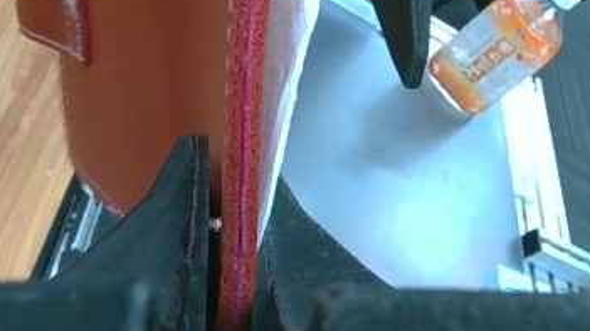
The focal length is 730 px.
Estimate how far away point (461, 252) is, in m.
0.792
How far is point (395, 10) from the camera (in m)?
0.192
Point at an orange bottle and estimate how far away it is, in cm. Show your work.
Position in the image: (498, 51)
Opposite edges: (483, 10), (535, 71)
Apparent span = √((535 − 483)² + (71 − 10)²) = 80 px
Real span ≈ 9.5 cm
Distance = focal length × real span ÷ apparent span = 730 × 9.5 ÷ 80 = 86.7 cm
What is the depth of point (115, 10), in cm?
16.6
